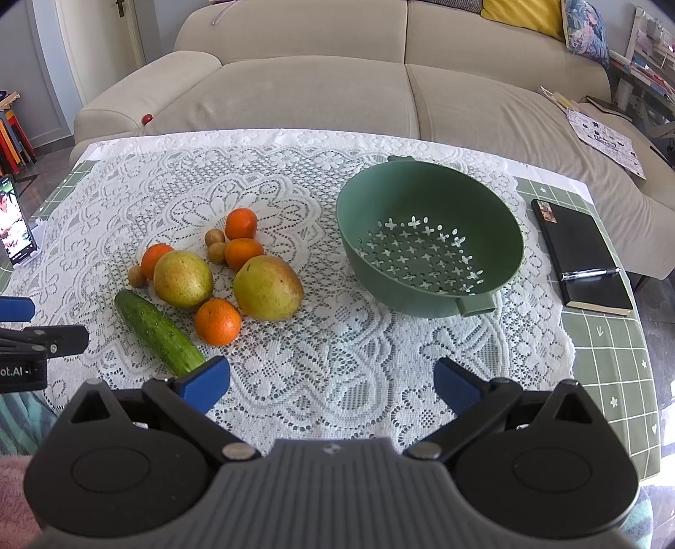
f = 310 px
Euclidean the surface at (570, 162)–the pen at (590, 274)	431mm.
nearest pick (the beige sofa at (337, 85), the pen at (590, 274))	The pen.
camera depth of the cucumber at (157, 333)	269mm.
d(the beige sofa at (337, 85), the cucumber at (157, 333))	757mm.
